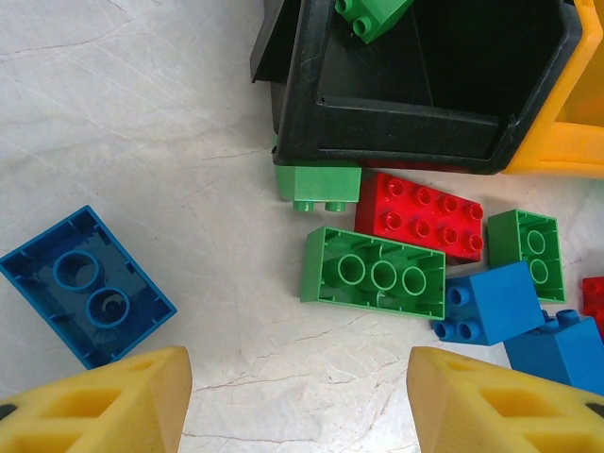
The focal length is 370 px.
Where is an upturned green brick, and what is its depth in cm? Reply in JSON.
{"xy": [375, 274], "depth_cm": 16.9}
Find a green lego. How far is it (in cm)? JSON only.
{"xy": [370, 13], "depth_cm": 19.4}
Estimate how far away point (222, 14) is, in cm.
18.6
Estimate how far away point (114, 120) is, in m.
0.156
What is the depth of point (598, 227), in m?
0.256
